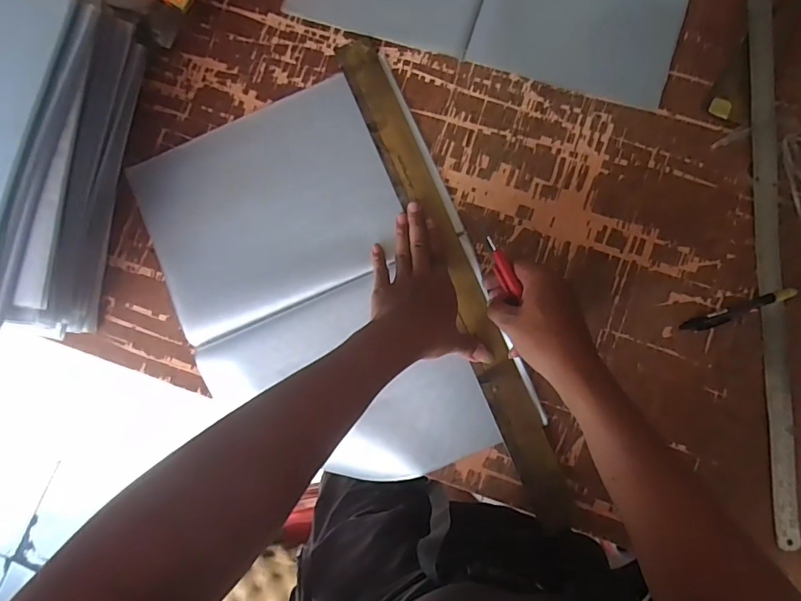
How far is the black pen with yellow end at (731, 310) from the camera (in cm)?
50.7
